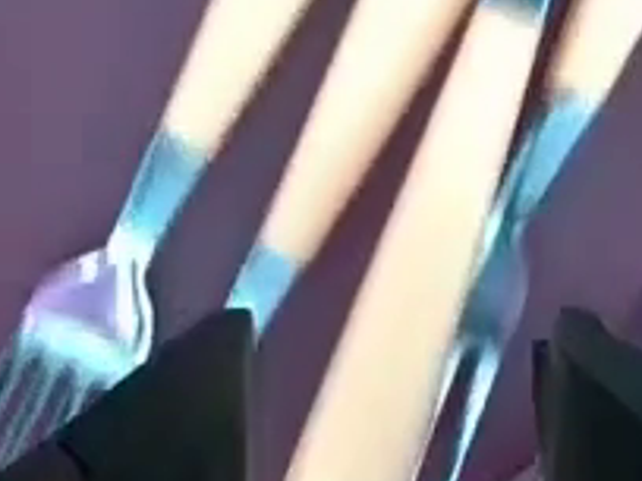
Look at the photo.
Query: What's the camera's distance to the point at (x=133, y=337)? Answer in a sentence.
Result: From the lens, the point at (x=133, y=337) is about 7.6 in away.
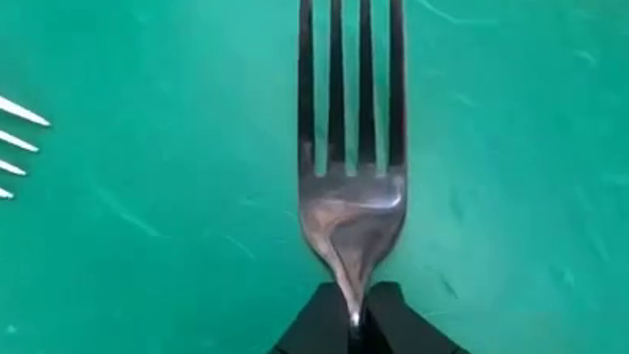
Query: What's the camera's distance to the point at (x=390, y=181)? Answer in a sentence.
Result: From the lens, the point at (x=390, y=181) is about 4.6 in away.
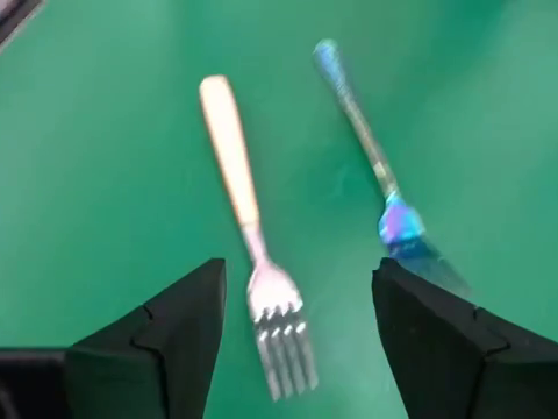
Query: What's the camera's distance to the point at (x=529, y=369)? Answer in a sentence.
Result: From the lens, the point at (x=529, y=369) is about 2.1 in away.
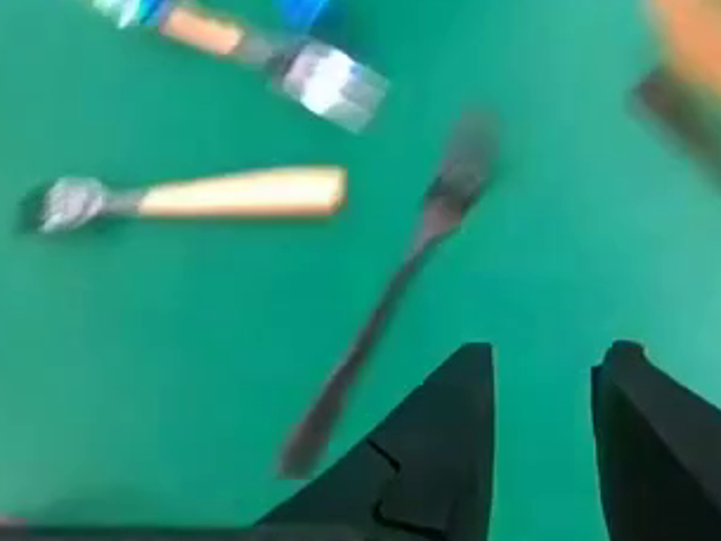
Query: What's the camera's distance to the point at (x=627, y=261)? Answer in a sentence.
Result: From the lens, the point at (x=627, y=261) is about 14.2 in away.
